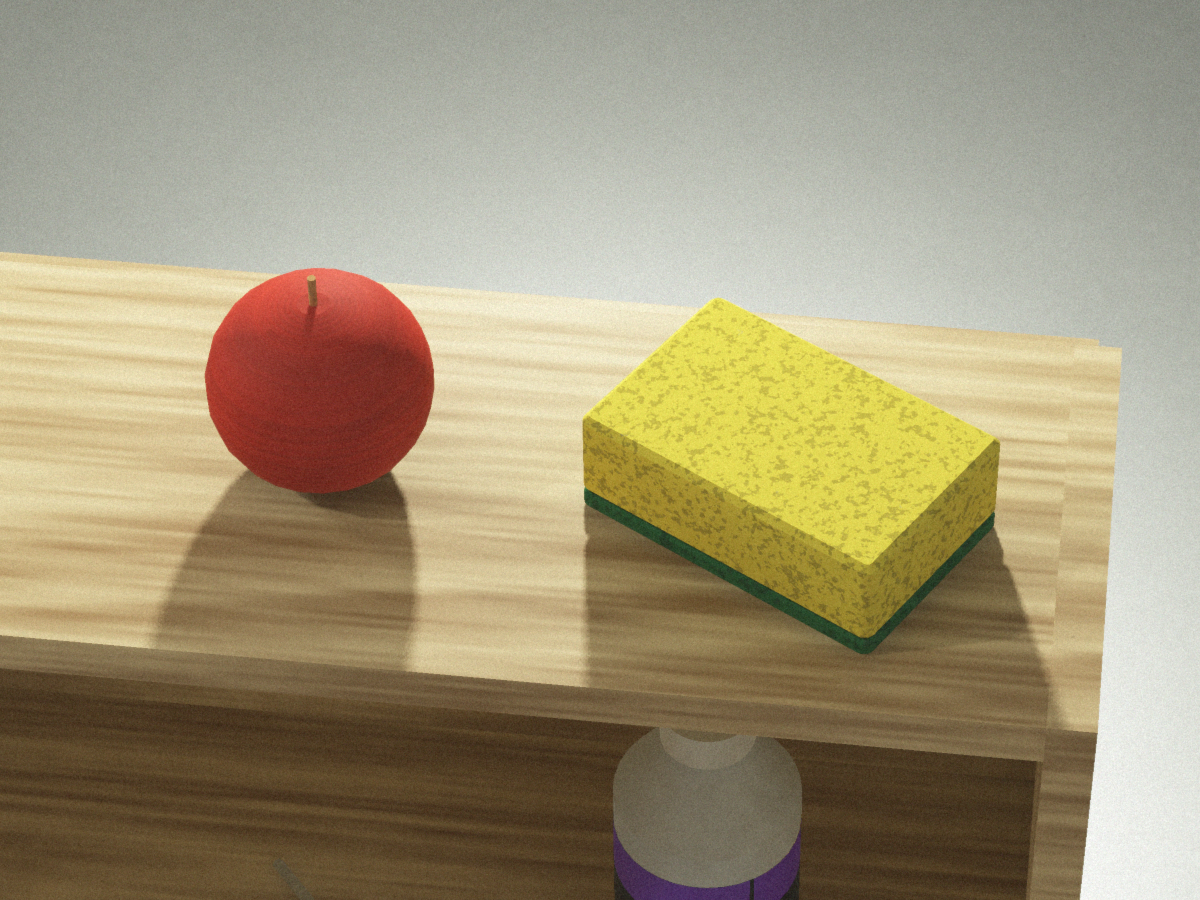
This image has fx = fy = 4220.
camera-to-sponge at pixel (790, 473) distance	1.2 m
camera-to-spot at (526, 7) distance	2.1 m
camera-to-bottle at pixel (706, 818) distance	1.3 m
camera-to-spot at (1134, 652) distance	1.8 m
camera-to-spot at (25, 483) distance	1.3 m
camera-to-spot at (189, 696) distance	1.5 m
the spot at (835, 745) or the spot at (1069, 298) farther away	the spot at (1069, 298)
the spot at (1120, 594) distance from viewpoint	1.8 m
